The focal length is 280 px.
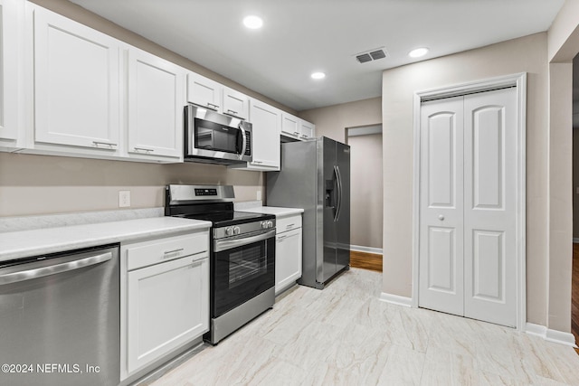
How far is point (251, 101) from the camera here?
305cm

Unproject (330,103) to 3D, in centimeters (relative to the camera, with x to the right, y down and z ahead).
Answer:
(64, -138, 425)

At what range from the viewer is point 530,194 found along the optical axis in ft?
7.62

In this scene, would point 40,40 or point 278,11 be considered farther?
point 278,11

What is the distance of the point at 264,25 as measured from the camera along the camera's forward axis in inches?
87.0

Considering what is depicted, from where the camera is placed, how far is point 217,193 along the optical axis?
295cm

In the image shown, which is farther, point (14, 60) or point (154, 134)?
point (154, 134)

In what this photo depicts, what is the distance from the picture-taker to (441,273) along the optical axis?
2.71m

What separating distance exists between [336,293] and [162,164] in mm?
2327

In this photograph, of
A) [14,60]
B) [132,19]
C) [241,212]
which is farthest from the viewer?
[241,212]

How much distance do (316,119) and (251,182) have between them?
1.66 metres

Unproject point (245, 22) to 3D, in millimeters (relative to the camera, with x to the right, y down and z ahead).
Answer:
(-344, -1342, 2160)

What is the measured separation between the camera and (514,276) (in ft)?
7.88

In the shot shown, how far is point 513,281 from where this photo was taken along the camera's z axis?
2.40 meters

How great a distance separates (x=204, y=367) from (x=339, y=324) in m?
1.18

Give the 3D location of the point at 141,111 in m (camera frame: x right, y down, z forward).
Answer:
(-1.09, -0.60, 2.04)

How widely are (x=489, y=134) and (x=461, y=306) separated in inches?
64.0

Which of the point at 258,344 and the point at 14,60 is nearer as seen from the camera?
the point at 14,60

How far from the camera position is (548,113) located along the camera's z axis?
2230 millimetres

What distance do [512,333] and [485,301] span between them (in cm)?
29

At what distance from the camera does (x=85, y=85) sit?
1737mm

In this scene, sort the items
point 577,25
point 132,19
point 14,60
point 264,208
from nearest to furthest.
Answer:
point 14,60, point 577,25, point 132,19, point 264,208

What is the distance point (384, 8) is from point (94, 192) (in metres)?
2.52
